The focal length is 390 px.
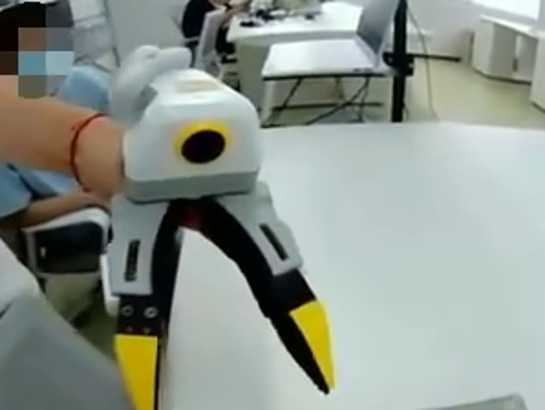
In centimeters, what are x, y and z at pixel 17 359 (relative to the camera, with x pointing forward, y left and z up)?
(20.7, 17.5, -9.8)

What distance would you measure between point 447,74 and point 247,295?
430.8 centimetres

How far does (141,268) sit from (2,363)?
13.1 centimetres

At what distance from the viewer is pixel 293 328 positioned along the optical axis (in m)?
0.196

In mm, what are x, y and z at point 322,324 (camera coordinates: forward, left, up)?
(201, -28, -64)

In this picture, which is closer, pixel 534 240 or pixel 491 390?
pixel 491 390

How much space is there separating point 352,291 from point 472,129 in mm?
584

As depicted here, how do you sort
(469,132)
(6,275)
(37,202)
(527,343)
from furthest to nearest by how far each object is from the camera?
(37,202) > (469,132) > (527,343) > (6,275)

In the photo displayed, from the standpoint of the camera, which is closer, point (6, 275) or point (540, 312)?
point (6, 275)

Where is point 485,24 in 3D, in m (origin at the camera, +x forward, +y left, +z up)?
(3.695, -2.445, 2.227)

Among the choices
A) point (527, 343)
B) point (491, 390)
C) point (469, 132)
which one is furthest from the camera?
point (469, 132)

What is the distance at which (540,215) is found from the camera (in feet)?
1.657

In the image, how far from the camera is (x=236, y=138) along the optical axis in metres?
0.197

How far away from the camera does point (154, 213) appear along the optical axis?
21.0cm

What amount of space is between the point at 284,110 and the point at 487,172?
2.173 m

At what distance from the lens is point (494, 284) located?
1.296 ft

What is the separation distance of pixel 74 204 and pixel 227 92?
0.877 metres

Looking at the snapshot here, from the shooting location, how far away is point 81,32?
2673 mm

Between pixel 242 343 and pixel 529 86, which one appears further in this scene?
pixel 529 86

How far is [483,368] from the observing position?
307mm

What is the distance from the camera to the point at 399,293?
15.60 inches

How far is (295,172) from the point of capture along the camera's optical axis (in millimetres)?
623

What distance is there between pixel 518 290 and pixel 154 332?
409 mm
